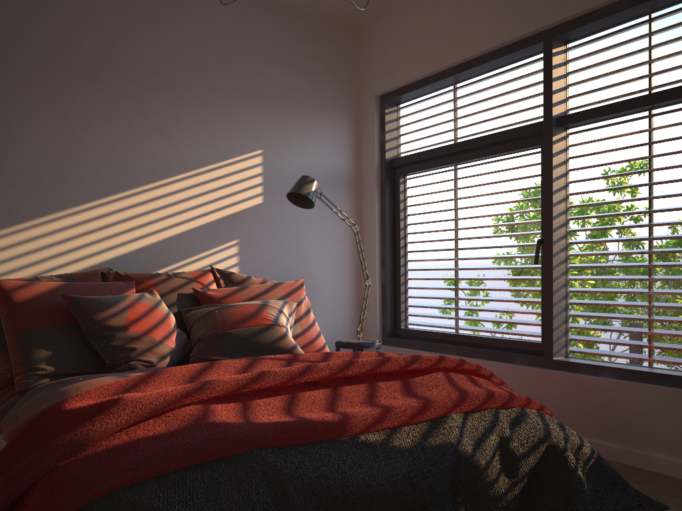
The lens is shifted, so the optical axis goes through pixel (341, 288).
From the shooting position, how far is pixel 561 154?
3.39 m

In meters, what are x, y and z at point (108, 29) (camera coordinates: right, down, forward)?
(-1.41, -1.57, 3.59)

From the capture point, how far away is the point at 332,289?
4569 mm

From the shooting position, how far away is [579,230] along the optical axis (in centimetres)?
335

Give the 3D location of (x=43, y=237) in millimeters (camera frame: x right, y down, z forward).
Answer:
(-1713, -289, 3398)

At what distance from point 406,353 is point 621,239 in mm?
1715

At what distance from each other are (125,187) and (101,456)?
94.8 inches

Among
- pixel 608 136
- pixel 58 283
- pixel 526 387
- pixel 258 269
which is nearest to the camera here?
pixel 58 283

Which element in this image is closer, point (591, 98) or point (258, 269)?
point (591, 98)

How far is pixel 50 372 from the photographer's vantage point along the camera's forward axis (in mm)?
2686

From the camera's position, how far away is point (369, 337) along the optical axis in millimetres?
4669

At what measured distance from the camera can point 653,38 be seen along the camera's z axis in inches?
118

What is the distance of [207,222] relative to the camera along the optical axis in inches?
156

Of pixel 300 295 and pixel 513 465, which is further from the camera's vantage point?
pixel 300 295

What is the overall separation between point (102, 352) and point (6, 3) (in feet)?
6.82

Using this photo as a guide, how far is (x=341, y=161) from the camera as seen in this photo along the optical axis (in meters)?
4.61

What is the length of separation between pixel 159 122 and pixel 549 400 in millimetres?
2927

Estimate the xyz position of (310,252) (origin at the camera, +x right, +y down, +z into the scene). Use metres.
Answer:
(-0.23, -0.27, 4.45)

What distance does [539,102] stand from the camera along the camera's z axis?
11.6ft

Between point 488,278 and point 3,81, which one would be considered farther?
point 488,278

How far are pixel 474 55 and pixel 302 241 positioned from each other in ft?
5.70

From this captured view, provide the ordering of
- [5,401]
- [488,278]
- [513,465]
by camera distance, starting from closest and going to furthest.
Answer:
[513,465] → [5,401] → [488,278]

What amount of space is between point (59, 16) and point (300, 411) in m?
2.89
